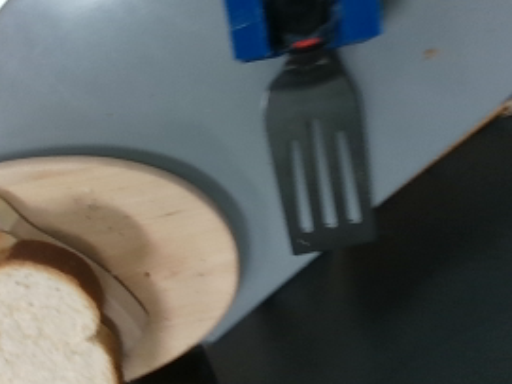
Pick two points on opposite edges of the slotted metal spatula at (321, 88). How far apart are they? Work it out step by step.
Physical span: about 3.5 cm
Edges: (269, 94), (351, 85)
Apparent span = sqrt((351 - 269)^2 + (94 - 85)^2) = 82 px
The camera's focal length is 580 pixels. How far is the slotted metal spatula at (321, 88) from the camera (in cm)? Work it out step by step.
Distance = focal length * physical span / apparent span = 580 * 3.5 / 82 = 24.8 cm
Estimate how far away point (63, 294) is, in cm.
21.1
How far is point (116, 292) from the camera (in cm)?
25.0
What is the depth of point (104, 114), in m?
0.247
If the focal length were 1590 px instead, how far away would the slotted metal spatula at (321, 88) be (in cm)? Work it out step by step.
Distance = focal length * physical span / apparent span = 1590 * 3.5 / 82 = 67.9 cm
